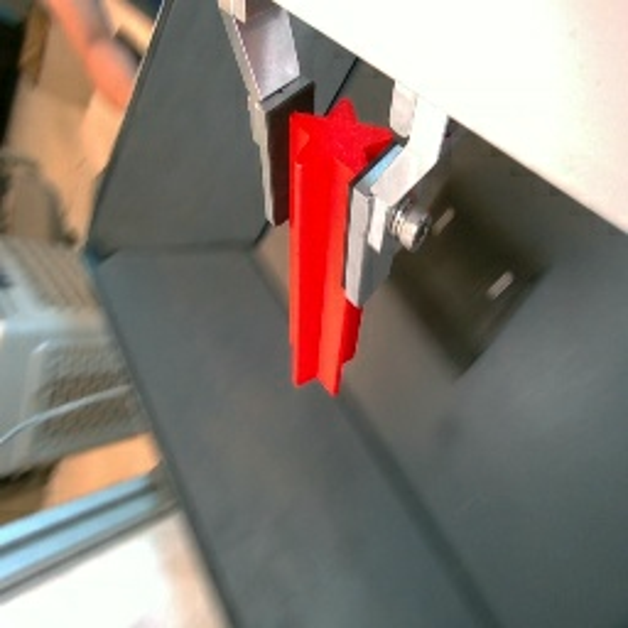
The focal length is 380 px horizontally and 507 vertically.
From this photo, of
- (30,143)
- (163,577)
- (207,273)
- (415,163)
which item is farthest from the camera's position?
(30,143)

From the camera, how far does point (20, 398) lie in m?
0.915

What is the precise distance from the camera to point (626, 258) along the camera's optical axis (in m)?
0.327

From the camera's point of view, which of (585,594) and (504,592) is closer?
(585,594)

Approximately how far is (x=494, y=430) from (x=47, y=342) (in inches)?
38.14

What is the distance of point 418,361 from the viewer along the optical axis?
1.402 feet

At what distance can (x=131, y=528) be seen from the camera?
17.59 inches

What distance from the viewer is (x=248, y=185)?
1.713 feet

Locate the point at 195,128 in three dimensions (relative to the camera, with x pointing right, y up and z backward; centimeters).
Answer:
(-14.5, 18.0, -49.4)

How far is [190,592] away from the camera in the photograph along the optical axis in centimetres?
46.5

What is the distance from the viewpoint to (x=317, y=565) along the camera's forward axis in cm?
39.7

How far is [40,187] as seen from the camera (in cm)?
141.2

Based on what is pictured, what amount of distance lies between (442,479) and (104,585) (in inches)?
14.93

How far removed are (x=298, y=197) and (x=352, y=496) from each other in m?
0.351

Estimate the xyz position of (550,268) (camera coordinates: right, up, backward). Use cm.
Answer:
(23.0, 3.2, -35.7)

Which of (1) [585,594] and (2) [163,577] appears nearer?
(1) [585,594]

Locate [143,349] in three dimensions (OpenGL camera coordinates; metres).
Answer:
(-0.211, -0.035, -0.493)

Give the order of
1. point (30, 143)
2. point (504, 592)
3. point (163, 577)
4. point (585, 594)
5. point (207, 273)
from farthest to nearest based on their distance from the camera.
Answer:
point (30, 143), point (207, 273), point (163, 577), point (504, 592), point (585, 594)

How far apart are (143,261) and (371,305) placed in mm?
330

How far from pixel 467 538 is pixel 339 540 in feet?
0.437

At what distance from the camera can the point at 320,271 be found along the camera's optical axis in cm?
15.0

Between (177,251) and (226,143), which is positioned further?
(177,251)

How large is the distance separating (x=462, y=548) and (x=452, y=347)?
0.163 metres
